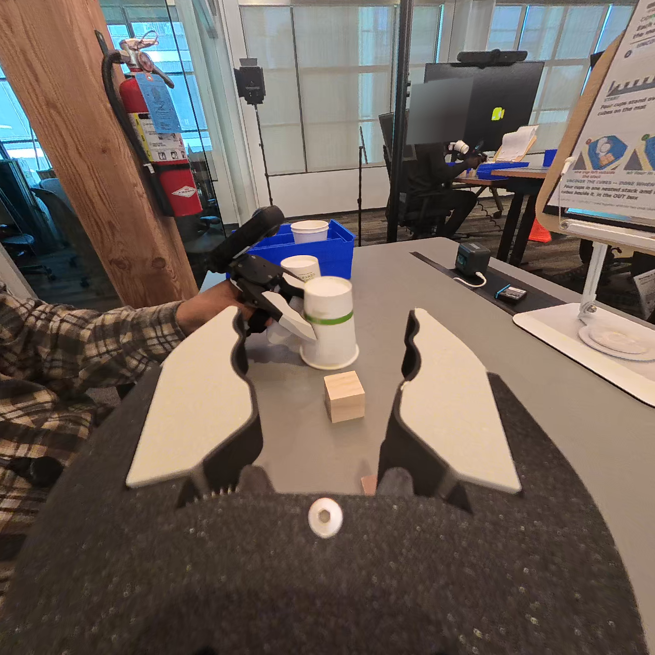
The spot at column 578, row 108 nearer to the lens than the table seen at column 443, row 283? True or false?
True
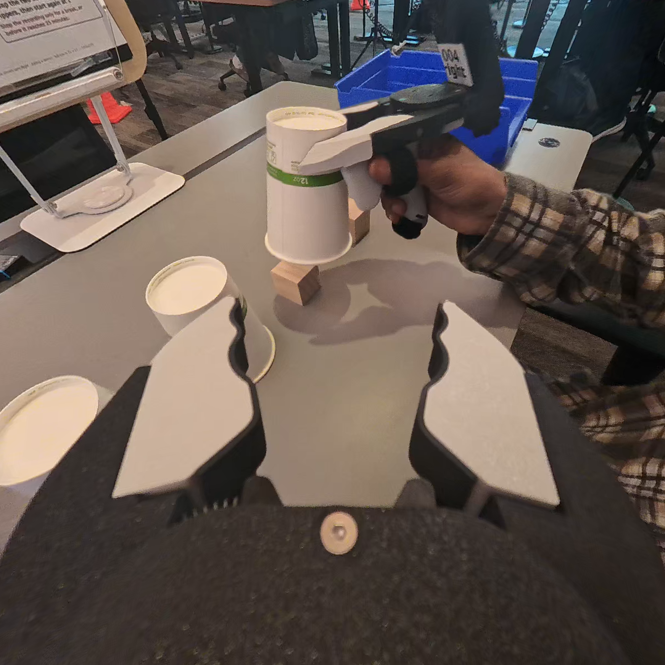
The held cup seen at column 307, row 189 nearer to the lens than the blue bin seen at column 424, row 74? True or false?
True
